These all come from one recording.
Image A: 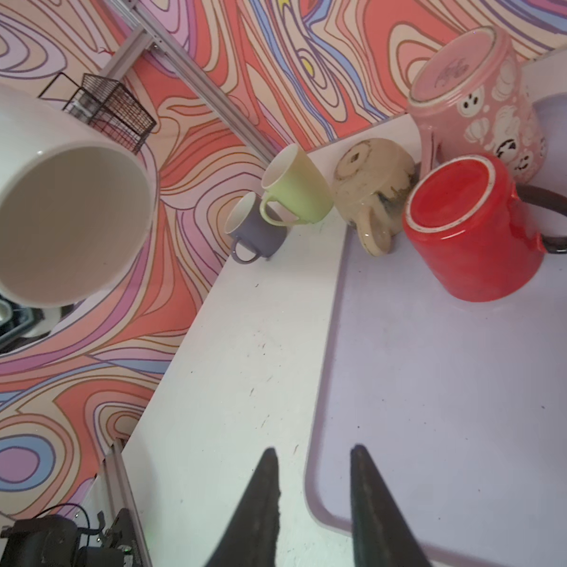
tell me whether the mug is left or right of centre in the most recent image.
Left.
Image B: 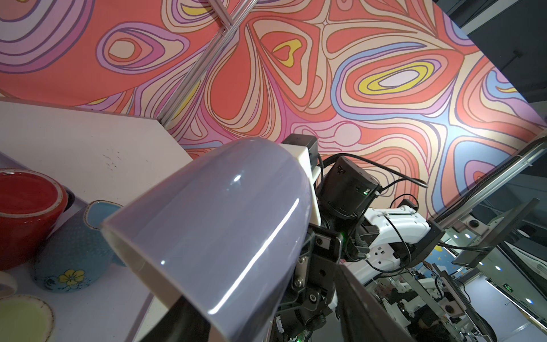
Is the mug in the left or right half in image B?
Left.
